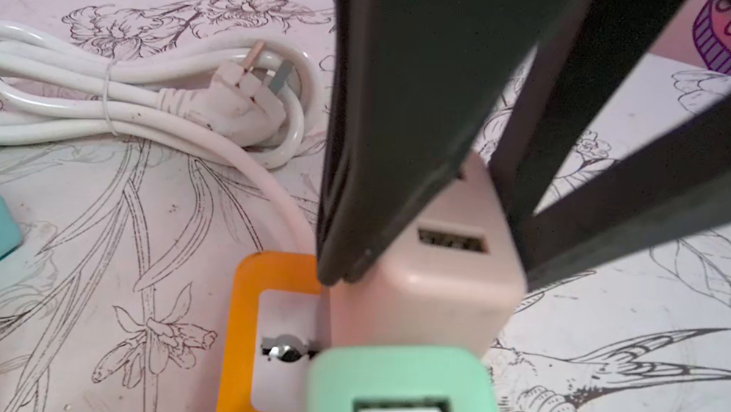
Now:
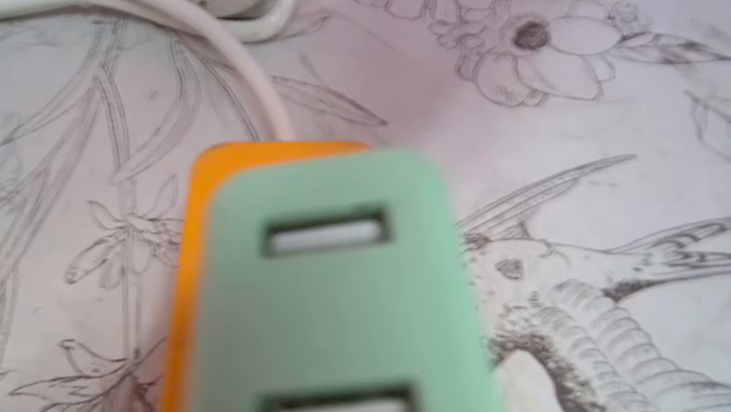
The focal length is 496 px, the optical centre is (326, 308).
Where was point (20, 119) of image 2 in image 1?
[58, 230]
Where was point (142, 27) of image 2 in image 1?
[167, 150]
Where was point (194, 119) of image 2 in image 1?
[208, 231]
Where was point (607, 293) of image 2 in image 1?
[569, 400]
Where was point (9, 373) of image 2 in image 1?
out of view
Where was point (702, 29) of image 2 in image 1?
hidden
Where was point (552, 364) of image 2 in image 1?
out of view
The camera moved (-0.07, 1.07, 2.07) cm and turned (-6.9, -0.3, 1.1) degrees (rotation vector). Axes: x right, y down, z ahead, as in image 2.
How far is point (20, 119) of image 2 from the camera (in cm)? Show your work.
Same point in image 1: (58, 230)
Lens distortion: small, but non-square pixels can throw off triangulation
Depth ≈ 16.6 cm
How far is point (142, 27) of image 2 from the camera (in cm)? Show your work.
Same point in image 1: (167, 150)
Lens distortion: small, but non-square pixels can throw off triangulation
Depth ≈ 19.9 cm
